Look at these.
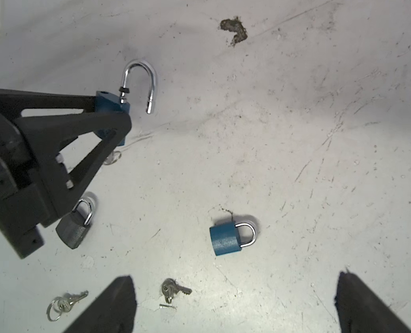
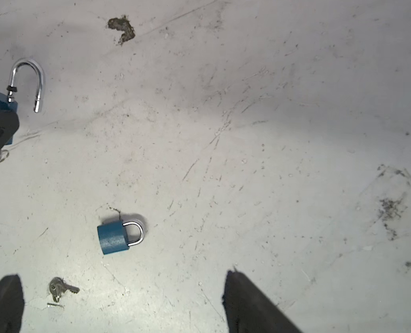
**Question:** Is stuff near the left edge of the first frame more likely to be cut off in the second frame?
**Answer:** yes

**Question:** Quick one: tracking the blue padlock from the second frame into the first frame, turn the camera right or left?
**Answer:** right

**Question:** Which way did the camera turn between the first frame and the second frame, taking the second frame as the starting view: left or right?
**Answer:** left

